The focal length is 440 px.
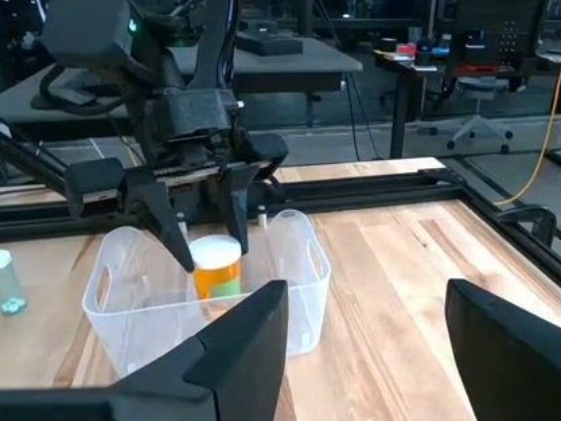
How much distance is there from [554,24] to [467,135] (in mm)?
1122

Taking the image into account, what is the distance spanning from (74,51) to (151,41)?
6.2 centimetres

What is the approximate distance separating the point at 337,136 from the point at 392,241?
10.190 ft

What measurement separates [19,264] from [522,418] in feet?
1.899

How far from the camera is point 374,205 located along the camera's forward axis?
63.5 cm

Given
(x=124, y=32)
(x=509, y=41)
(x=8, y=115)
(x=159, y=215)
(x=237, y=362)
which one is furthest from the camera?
(x=509, y=41)

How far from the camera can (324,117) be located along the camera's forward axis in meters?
3.614

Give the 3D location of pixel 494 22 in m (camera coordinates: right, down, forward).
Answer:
(1.040, -0.919, 2.019)

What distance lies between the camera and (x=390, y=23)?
3.305 metres

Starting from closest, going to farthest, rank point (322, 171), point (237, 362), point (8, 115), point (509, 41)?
point (237, 362), point (322, 171), point (8, 115), point (509, 41)

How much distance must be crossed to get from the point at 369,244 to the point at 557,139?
139.57 inches

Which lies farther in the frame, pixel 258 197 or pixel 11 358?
pixel 258 197

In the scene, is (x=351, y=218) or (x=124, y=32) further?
(x=351, y=218)

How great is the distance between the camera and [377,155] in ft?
10.350

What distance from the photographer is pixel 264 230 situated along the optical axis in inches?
22.56

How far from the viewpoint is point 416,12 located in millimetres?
3317

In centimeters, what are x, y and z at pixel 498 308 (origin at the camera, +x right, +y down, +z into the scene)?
(4.3, 1.9, 8.0)

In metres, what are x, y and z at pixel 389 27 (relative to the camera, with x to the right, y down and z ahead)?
(0.848, -1.417, 3.316)

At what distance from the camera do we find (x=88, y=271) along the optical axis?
1.699 feet

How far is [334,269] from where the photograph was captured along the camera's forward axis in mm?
499

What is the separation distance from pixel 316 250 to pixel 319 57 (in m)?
0.752

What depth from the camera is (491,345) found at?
7.6 centimetres

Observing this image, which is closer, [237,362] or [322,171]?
[237,362]
